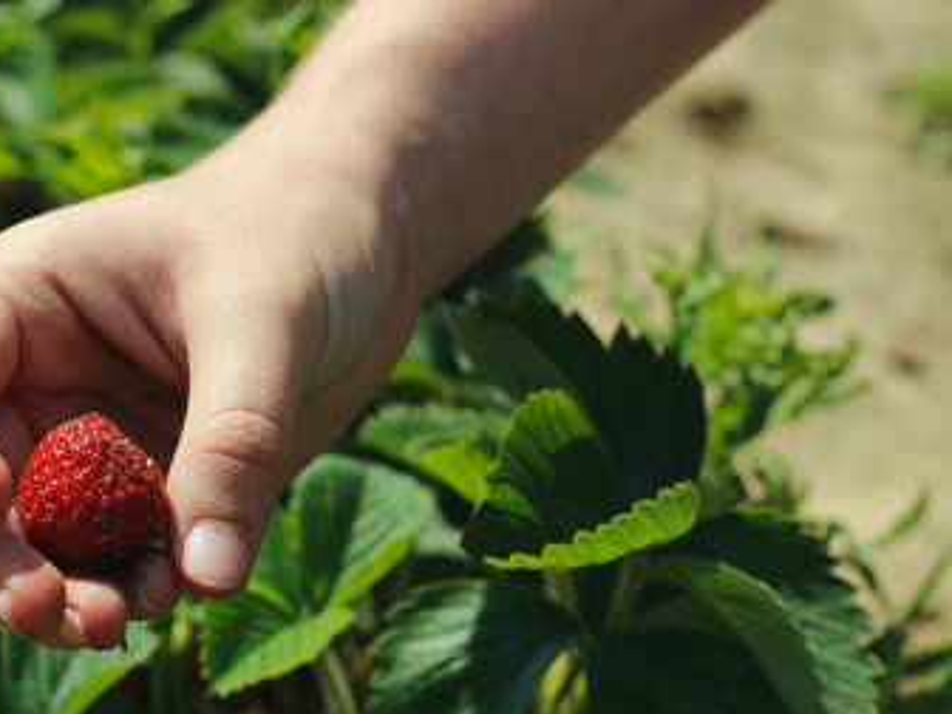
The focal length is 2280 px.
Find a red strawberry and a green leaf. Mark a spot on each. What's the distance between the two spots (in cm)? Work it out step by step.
Red strawberry: pixel (89, 494), depth ~ 38.2 cm
Green leaf: pixel (451, 701), depth ~ 40.9 cm
Offset in the image plane ~ 7.4 cm
Depth offset = 40.9 - 38.2 = 2.7 cm
Straight-line distance = sqrt(offset in the image plane**2 + depth offset**2) = sqrt(7.4**2 + 2.7**2) = 7.9 cm
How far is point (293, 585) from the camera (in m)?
0.441
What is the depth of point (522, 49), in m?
0.476
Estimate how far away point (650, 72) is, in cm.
49.2
